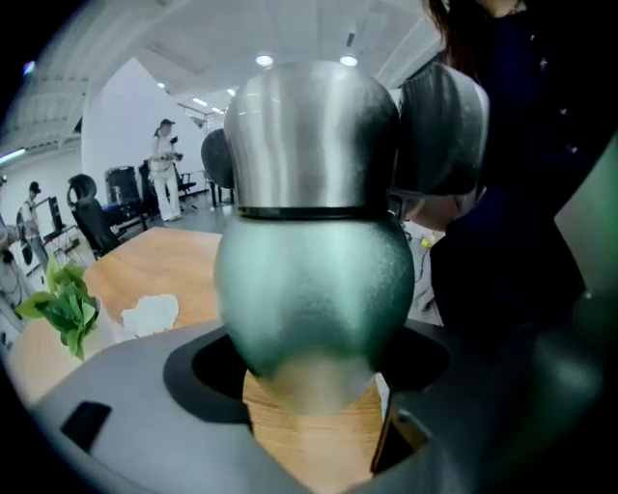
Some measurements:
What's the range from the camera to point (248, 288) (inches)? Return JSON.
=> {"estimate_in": 2.6}
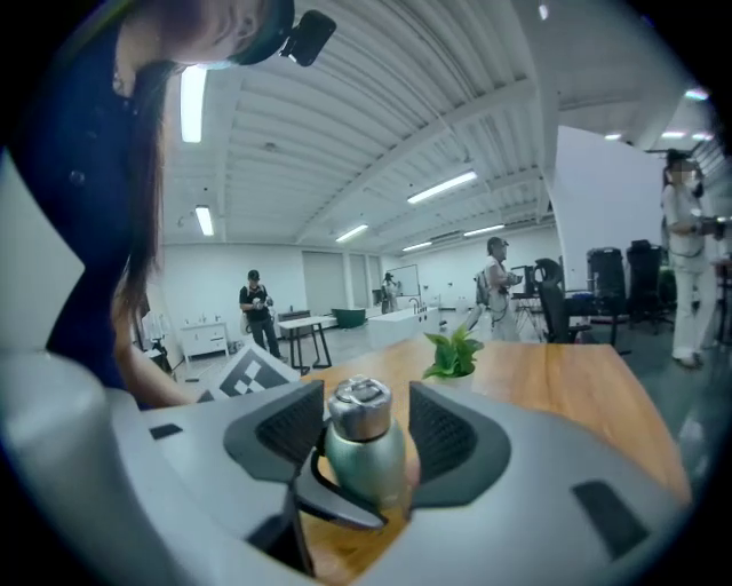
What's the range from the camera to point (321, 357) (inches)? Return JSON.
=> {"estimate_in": 127.6}
